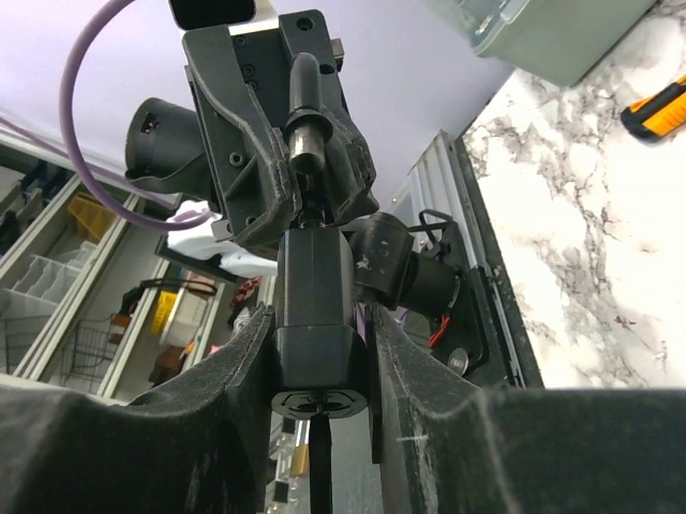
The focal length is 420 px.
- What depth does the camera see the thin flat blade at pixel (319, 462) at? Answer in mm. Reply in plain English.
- The thin flat blade at pixel (319, 462) has a depth from the camera of 105 millimetres.
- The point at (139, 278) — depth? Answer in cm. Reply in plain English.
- The point at (139, 278) is at a depth of 237.7 centimetres.
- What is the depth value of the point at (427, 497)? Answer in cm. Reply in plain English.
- The distance between the lens and the point at (427, 497) is 6.4 centimetres.
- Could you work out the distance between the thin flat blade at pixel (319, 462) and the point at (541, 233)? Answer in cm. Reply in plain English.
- The thin flat blade at pixel (319, 462) and the point at (541, 233) sit about 34.1 centimetres from each other.
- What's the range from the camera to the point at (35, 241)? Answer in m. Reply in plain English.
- From the viewpoint of this photo, the point at (35, 241) is 2.201 metres away.
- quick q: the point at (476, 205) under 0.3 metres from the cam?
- no
